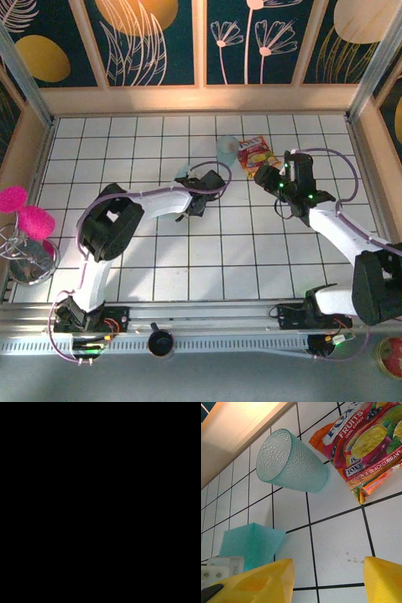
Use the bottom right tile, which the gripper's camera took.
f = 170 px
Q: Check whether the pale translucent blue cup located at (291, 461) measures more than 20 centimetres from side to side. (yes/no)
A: No.
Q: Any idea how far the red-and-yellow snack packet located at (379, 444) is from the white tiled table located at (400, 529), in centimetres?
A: 10.8
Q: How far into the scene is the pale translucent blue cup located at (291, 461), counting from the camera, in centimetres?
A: 20.4
